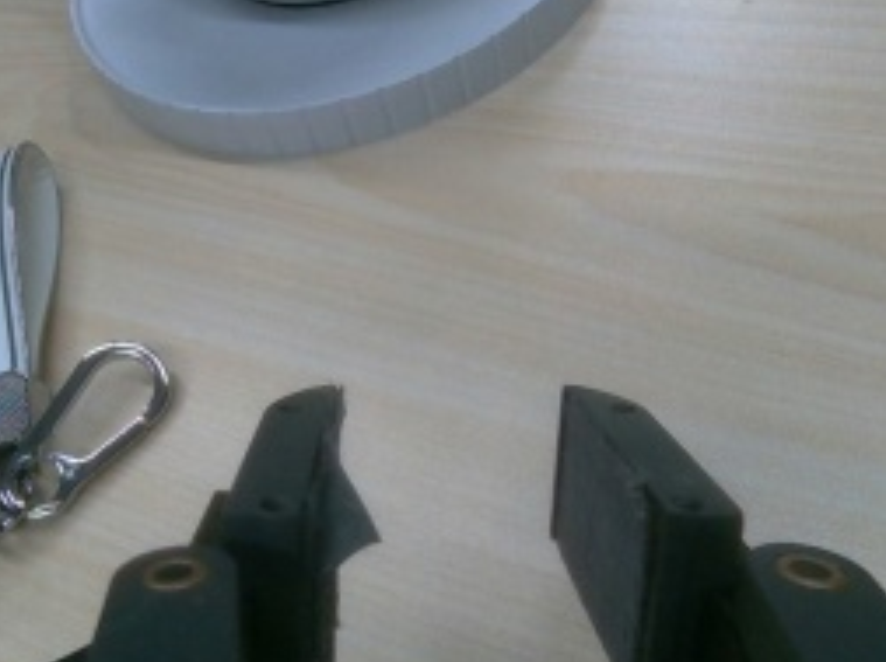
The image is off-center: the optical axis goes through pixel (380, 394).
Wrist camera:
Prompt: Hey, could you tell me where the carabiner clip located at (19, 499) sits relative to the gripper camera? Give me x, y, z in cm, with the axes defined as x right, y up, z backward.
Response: (-7.9, -2.3, -16.6)

